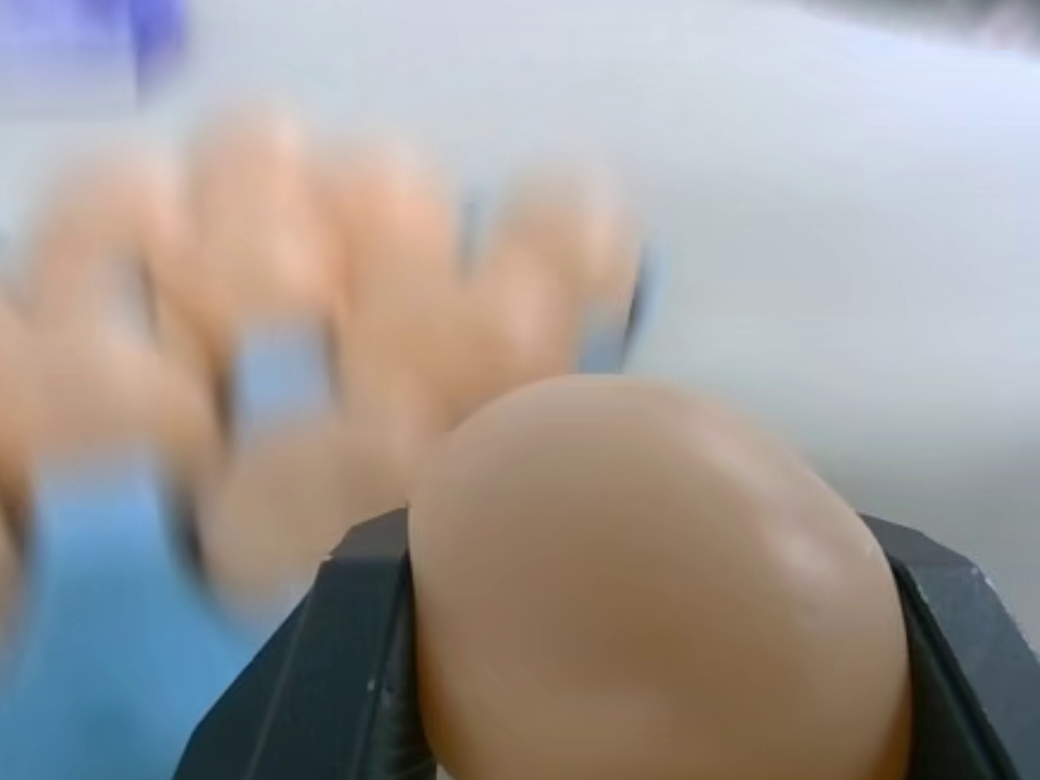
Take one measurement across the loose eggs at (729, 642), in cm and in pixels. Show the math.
Actual size ≈ 3.8 cm
Endpoints: (420, 662), (903, 631)
Apparent size = √((903 - 420)² + (662 - 631)²) = 484 px
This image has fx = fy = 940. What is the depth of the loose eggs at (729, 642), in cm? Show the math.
Depth = focal length × actual size / apparent size = 940 × 3.8 / 484 = 7.4 cm
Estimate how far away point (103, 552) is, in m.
0.147
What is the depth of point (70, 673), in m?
0.137
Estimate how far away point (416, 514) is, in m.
0.081
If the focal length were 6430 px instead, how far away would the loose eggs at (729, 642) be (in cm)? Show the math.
Depth = focal length × actual size / apparent size = 6430 × 3.8 / 484 = 50.5 cm
